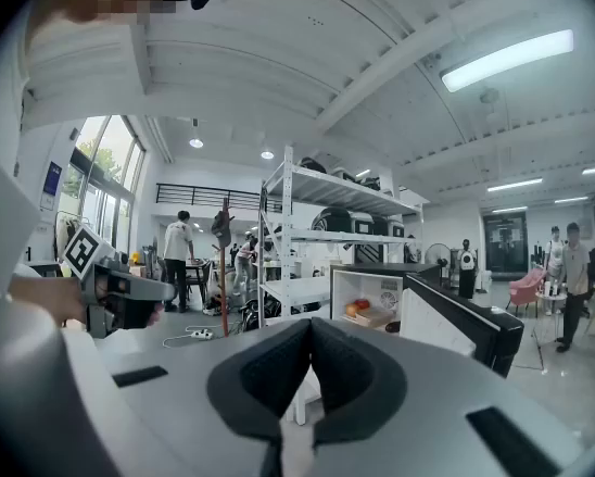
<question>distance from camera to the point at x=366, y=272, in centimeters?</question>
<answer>61.5 centimeters.</answer>
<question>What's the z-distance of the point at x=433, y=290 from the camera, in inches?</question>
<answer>9.3 inches.</answer>
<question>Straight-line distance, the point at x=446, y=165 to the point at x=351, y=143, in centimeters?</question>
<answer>200.5 centimeters.</answer>
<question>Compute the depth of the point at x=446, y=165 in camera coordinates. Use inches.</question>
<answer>86.2 inches.</answer>
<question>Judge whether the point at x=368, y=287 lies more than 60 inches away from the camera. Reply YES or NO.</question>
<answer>NO.</answer>
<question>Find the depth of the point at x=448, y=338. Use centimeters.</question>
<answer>16.1 centimeters.</answer>
